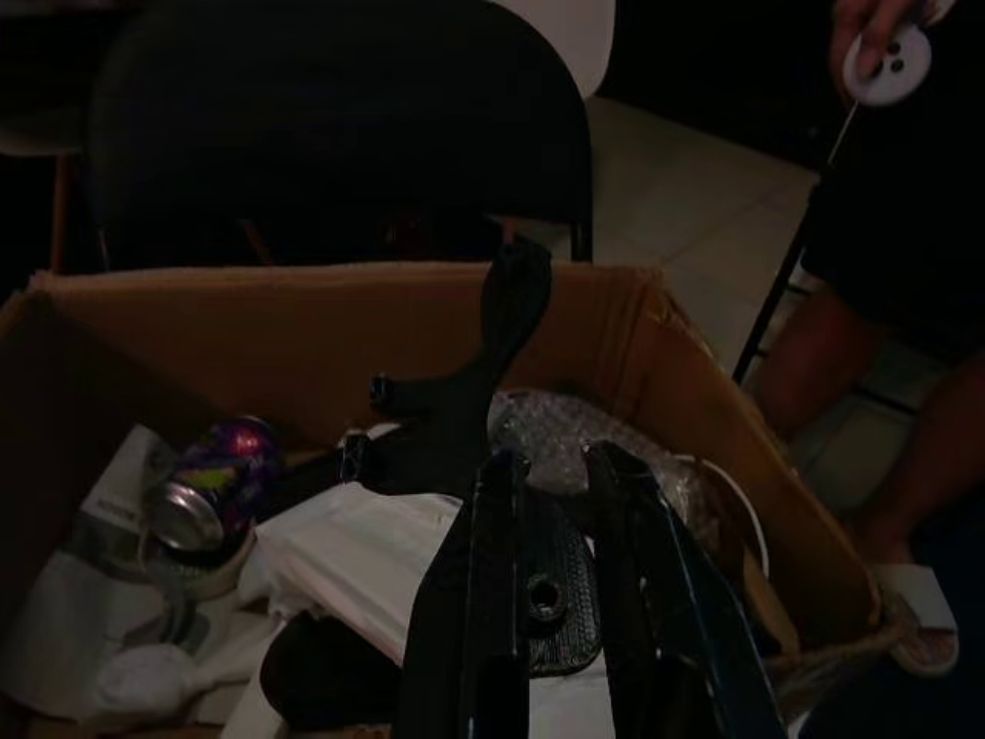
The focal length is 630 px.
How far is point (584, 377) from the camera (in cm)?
55.2
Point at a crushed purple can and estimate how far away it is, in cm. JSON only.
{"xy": [207, 501], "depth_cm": 41.2}
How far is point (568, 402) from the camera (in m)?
0.43
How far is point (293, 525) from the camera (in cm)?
34.8
